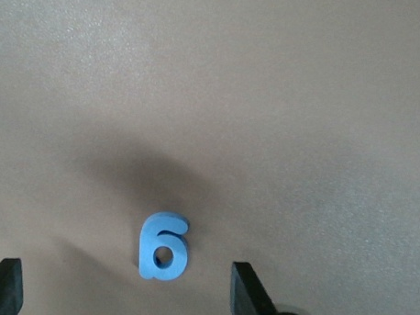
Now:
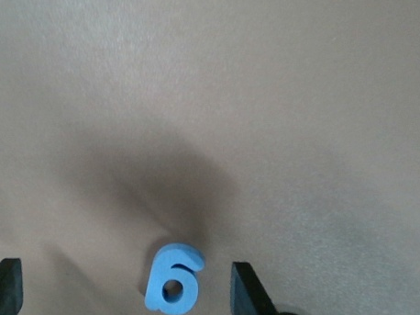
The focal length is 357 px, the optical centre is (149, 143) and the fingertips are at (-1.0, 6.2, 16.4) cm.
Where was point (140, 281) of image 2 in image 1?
[133, 253]
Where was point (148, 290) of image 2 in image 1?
[140, 260]
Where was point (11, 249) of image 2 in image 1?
[9, 244]
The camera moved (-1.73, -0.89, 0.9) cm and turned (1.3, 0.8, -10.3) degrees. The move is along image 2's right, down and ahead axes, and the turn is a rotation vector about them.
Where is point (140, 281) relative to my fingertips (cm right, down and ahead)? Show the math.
In image 1: (133, 253)
Lens distortion: small
With the camera's turn undone = (133, 253) rotated by (-1.3, -0.8, 10.3) degrees = (108, 257)
Shift in x = 108 - 140 = -32 px
Pixels from centre = 108 - 149 = -41 px
Depth = (focal length · move right - pixels from centre · move ahead) / shift = (357 · (-1.73) - (-41) · 0.9) / (-32) = (-617.61 - (-36.9)) / (-32) = -580.71 / (-32) = 18.1 cm
Right of the camera = (x - centre x) · depth / focal length = (140 - 149) · 18.1 / 357 = -0.5 cm
Down from the camera = (y - centre y) · depth / focal length = (281 - 143) · 18.1 / 357 = 7.0 cm
From the fingertips = (right, down, depth) - fingertips = (-0.5, 7.0, 18.1) - (-1.0, 6.2, 16.4) = (0.5, 0.8, 1.7) cm
Between the fingers? no
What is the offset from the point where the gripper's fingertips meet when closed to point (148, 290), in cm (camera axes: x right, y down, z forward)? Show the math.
In image 1: (140, 260)
Lens distortion: small
With the camera's turn undone = (140, 260) rotated by (-1.3, -0.8, 10.3) degrees = (113, 265)
Shift in x = 113 - 148 = -35 px
Pixels from centre = 113 - 149 = -36 px
Depth = (focal length · move right - pixels from centre · move ahead) / shift = (357 · (-1.73) - (-36) · 0.9) / (-35) = (-617.61 - (-32.4)) / (-35) = -585.21 / (-35) = 16.7 cm
Right of the camera = (x - centre x) · depth / focal length = (148 - 149) · 16.7 / 357 = 0.0 cm
Down from the camera = (y - centre y) · depth / focal length = (290 - 143) · 16.7 / 357 = 6.9 cm
From the fingertips = (right, down, depth) - fingertips = (0.0, 6.9, 16.7) - (-1.0, 6.2, 16.4) = (1.0, 0.7, 0.3) cm
Between the fingers? yes
